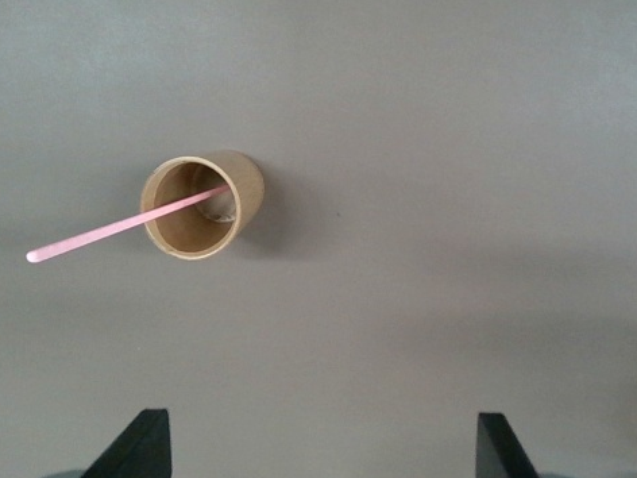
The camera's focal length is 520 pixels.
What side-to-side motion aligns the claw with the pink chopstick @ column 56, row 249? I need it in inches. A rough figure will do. 7 inches to the left.
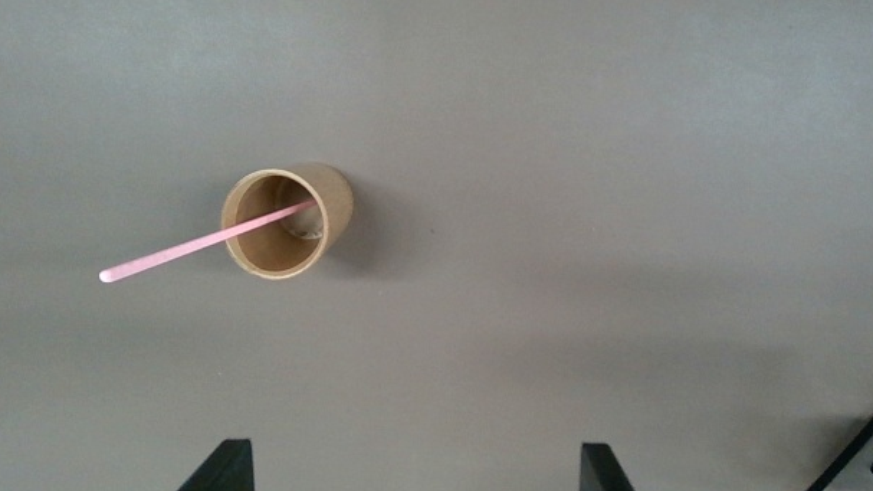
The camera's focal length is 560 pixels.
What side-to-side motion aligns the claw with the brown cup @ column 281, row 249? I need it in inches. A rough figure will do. 5 inches to the left.
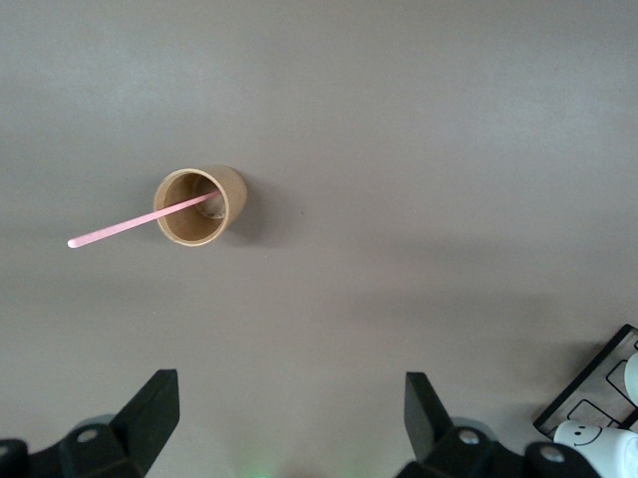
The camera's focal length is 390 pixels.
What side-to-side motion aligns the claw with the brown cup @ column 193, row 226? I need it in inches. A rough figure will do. 6 inches to the left.
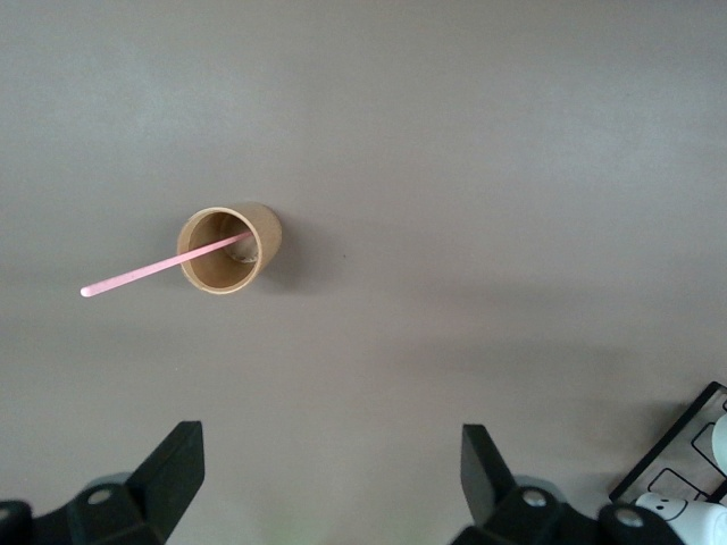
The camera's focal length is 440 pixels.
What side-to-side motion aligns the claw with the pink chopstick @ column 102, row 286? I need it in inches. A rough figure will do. 7 inches to the left.
